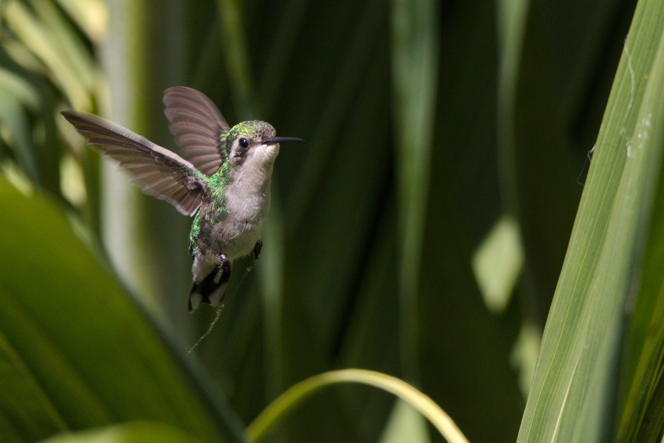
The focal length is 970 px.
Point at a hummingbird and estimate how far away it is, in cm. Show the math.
Position in the image: (200, 180)
Edge pixels: (72, 110), (258, 258)
Span in pixels = √((258 − 72)² + (258 − 110)²) = 238 px
Actual span ≈ 7.4 cm
Distance from the camera = focal length × actual span / span in pixels = 970 × 7.4 / 238 = 30.2 cm
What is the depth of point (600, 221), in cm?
24.9
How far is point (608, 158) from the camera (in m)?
0.25
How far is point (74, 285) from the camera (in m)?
0.25
